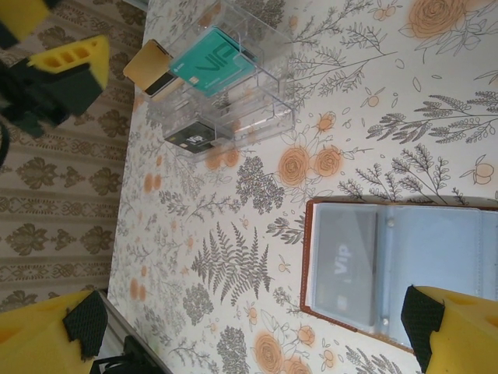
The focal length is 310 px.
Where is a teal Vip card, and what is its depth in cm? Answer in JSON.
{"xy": [213, 64], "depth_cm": 31.2}
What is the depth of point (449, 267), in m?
0.193
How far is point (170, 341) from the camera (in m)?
0.456
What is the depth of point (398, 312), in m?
0.212
